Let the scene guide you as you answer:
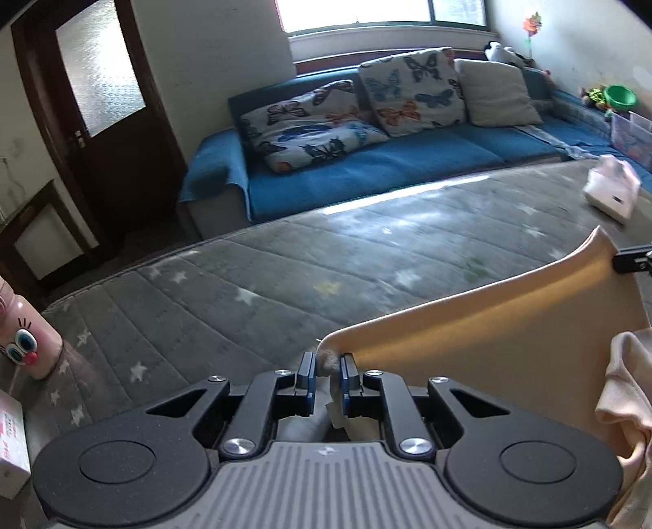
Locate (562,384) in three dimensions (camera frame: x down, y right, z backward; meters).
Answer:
(0.061, 0.145, -0.138)

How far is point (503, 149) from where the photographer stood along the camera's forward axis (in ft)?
3.940

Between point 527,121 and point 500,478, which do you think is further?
point 527,121

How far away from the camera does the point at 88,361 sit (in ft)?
0.861

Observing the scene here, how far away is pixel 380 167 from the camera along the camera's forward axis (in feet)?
3.905

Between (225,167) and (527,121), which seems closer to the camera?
(225,167)

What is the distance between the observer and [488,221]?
1.015 ft

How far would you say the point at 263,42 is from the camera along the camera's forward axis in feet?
4.038

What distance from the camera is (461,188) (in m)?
0.368

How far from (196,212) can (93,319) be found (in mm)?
728

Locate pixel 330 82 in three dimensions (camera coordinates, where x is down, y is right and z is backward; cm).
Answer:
(-108.6, 1.8, -135.1)

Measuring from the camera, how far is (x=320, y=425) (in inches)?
7.56

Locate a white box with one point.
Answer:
[12,448]

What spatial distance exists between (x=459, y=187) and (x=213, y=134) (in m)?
1.404

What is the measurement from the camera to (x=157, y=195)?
1.726m

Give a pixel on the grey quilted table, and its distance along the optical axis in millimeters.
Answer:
(285, 277), 301 millimeters

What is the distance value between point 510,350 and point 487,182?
0.313 m

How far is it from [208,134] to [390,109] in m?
1.024

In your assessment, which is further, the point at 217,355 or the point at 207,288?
the point at 207,288

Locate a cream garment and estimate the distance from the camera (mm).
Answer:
[489, 346], 149 mm
